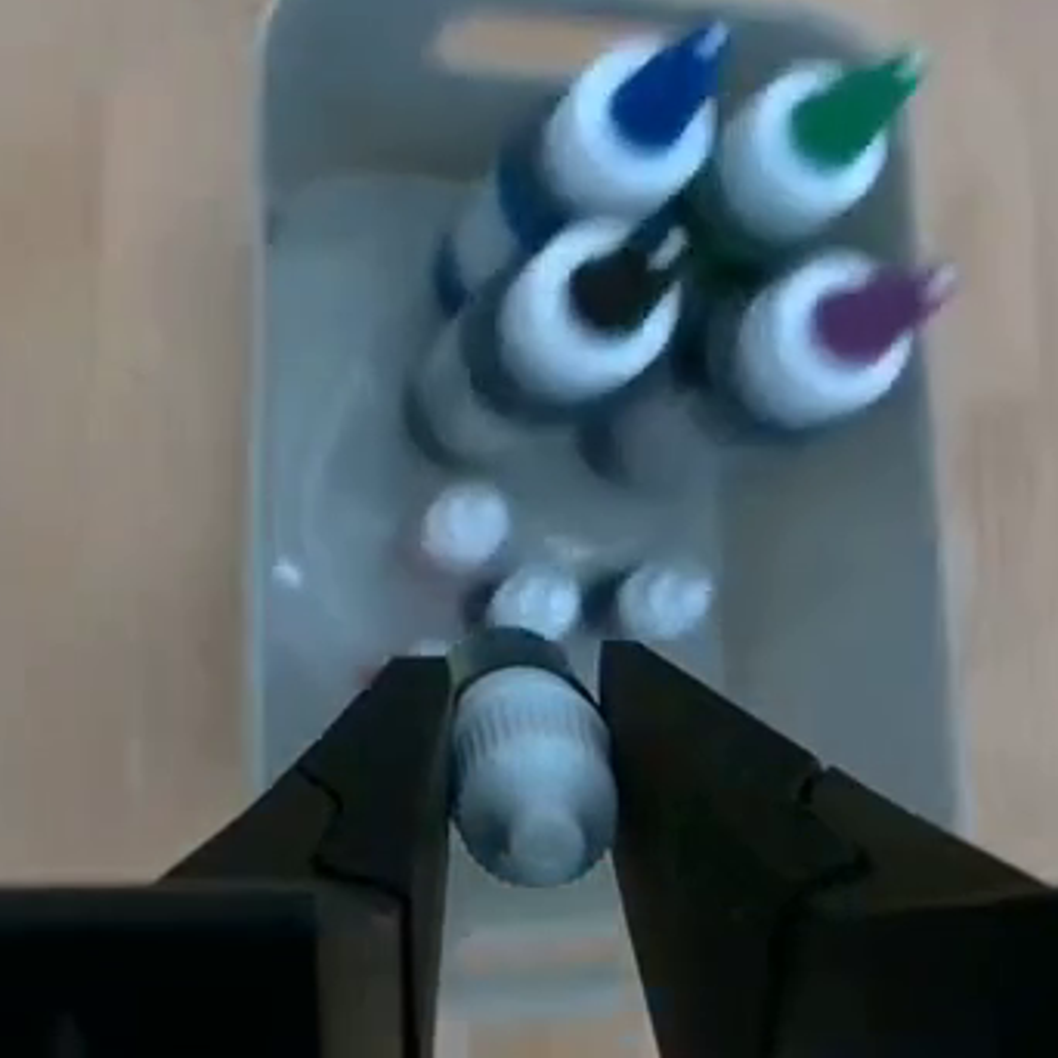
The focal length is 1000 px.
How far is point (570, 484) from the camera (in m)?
0.27
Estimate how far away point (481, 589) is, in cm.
25.8
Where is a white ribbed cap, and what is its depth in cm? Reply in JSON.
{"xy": [521, 725], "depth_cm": 9.0}
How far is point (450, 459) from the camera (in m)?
0.26
